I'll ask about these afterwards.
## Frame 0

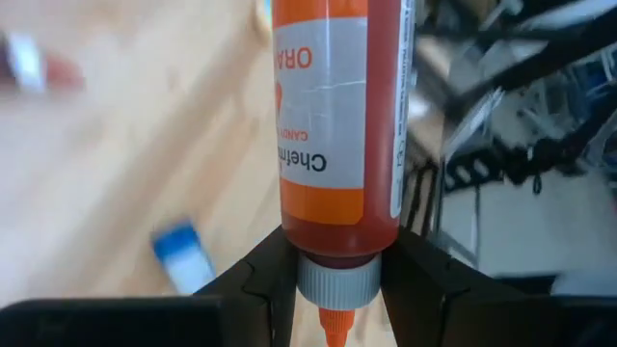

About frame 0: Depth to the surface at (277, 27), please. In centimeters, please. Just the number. 7.3
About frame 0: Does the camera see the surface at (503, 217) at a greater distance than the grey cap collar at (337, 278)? yes
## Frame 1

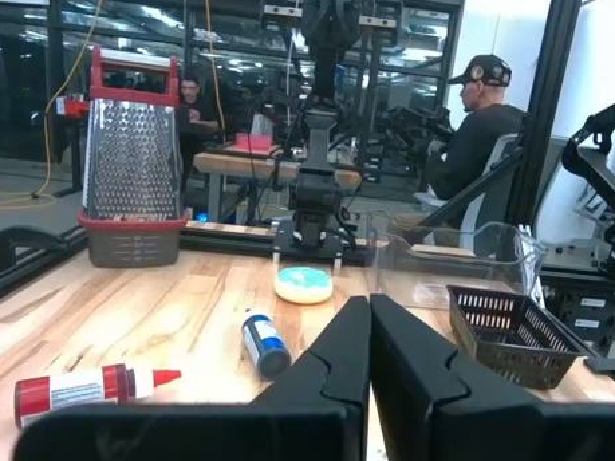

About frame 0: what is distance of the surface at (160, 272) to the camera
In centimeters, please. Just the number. 25.9
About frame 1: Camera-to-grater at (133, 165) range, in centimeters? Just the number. 63.8
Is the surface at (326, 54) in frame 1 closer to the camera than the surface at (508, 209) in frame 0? yes
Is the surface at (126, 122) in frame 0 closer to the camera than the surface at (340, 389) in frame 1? no
